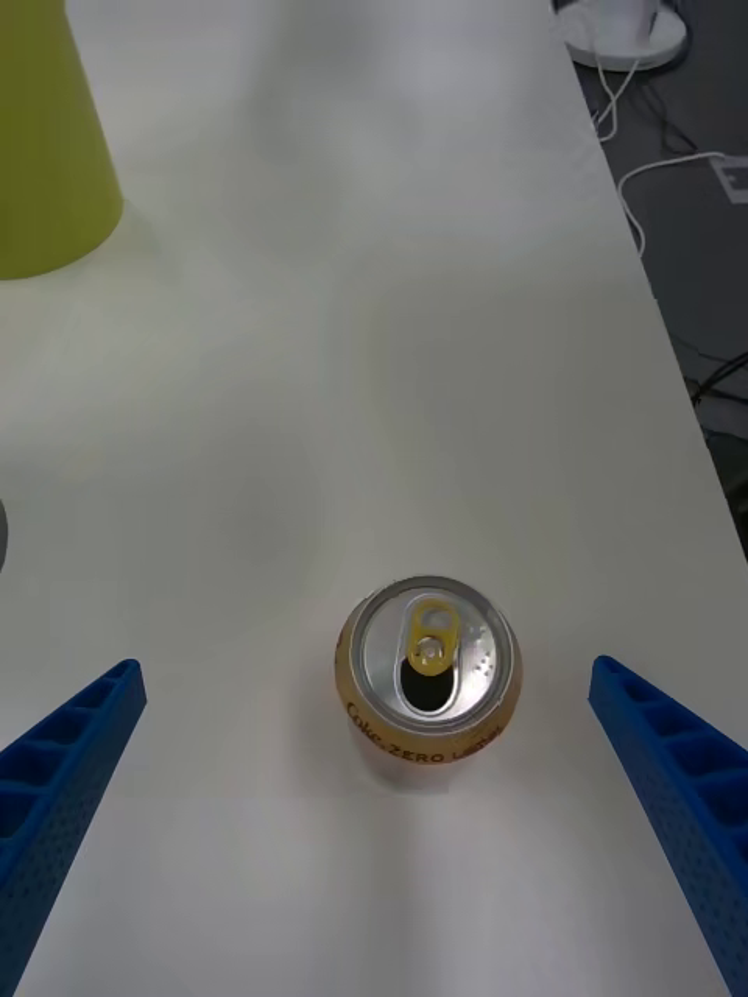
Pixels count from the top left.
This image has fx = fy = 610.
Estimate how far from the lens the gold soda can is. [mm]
202
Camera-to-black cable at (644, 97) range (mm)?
2119
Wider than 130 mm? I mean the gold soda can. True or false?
False.
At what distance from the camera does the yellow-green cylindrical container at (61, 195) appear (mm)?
465
